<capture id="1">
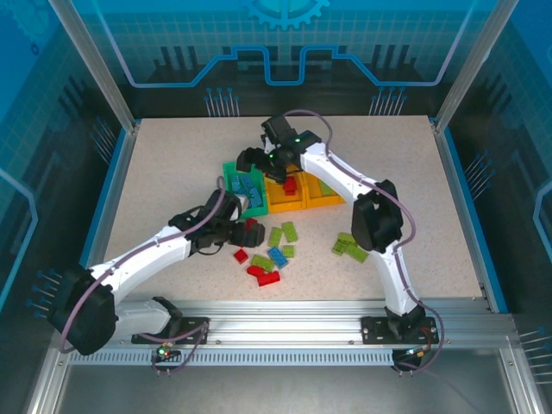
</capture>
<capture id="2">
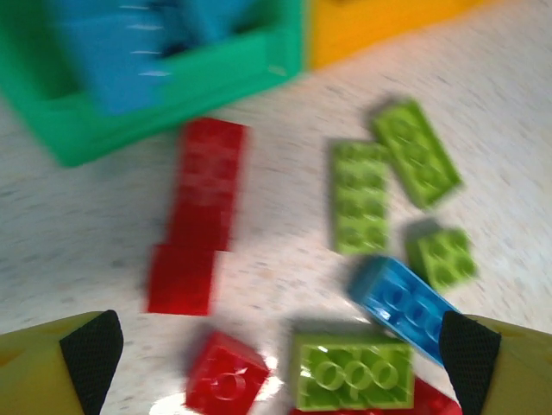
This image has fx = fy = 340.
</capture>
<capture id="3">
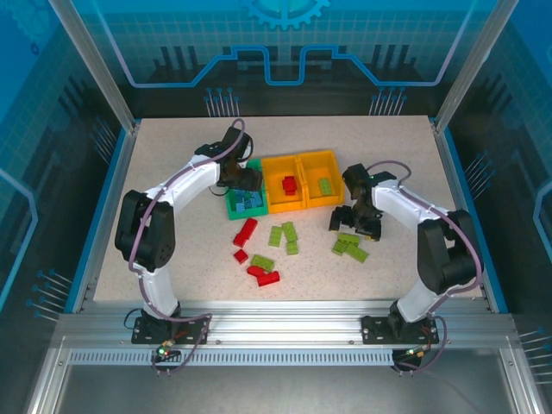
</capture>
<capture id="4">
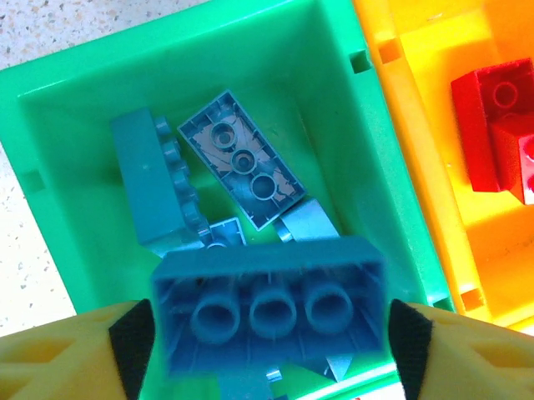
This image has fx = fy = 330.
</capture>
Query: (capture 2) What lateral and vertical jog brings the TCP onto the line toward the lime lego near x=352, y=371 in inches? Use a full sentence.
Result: Pointing the fingers straight at the lime lego near x=352, y=371 calls for a shift of 1.5 in to the right and 3.3 in down.
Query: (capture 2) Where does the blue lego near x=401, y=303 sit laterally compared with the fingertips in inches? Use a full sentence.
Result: In the left-right direction, the blue lego near x=401, y=303 is displaced from the claw by 2.6 in to the right.
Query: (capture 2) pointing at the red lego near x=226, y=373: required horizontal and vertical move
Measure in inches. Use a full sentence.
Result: Aligning the claw with the red lego near x=226, y=373 in the gripper's own frame takes 1.0 in to the left and 2.7 in down.
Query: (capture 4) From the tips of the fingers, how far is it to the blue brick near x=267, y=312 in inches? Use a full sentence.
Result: The blue brick near x=267, y=312 sits 0.1 in from the gripper's fingertips.
